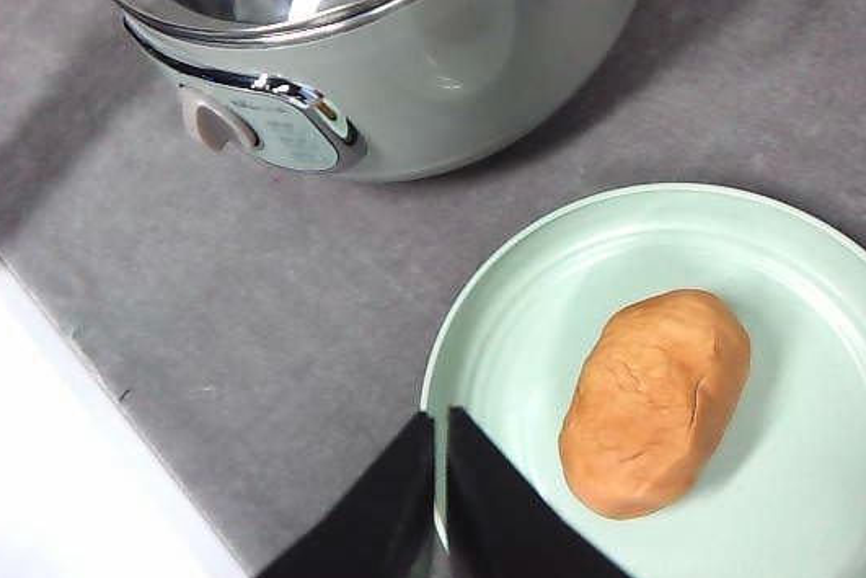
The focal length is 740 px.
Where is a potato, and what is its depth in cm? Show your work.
Position in the image: (653, 400)
Endpoints: (592, 512), (711, 292)
Size in pixels = √((711 - 592)² + (512 - 292)²) = 250 px
True size ≈ 9.2 cm
Depth = focal length × true size / size in pixels = 740 × 9.2 / 250 = 27.2 cm
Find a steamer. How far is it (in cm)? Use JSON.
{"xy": [377, 64], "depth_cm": 27.7}
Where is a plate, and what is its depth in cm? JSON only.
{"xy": [832, 489], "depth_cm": 27.8}
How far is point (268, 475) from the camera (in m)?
0.356
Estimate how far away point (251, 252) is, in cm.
40.3
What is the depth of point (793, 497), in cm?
28.1
